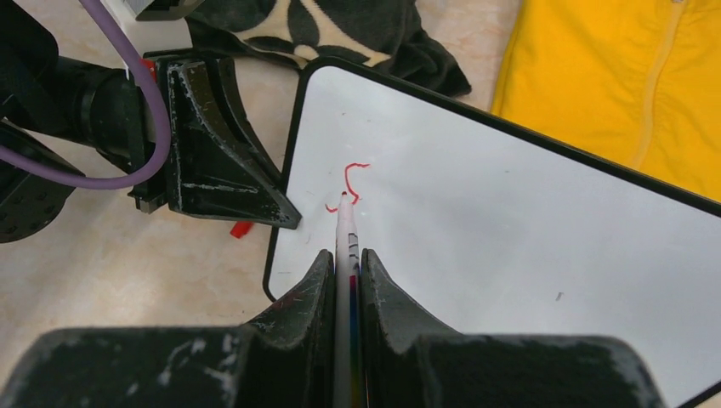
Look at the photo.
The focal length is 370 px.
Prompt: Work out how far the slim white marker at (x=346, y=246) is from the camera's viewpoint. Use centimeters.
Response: 14.0 cm

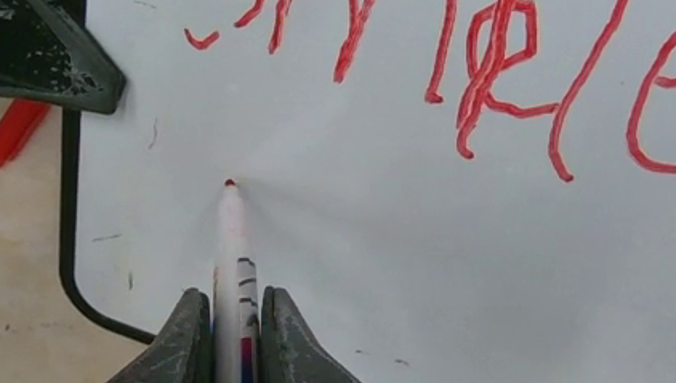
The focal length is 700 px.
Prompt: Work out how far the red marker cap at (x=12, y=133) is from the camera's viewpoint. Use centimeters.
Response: 28.8 cm

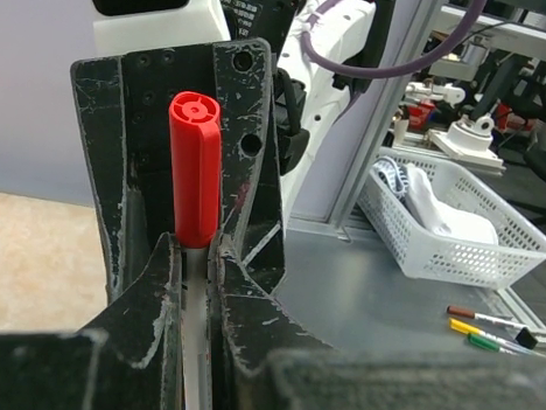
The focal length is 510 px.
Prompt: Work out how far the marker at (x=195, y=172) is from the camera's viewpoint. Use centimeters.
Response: 12.1 cm

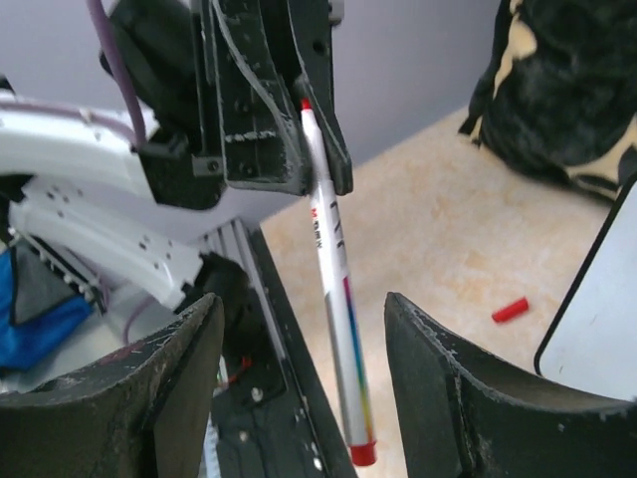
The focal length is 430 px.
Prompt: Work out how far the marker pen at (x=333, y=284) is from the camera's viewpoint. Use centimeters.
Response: 14.7 cm

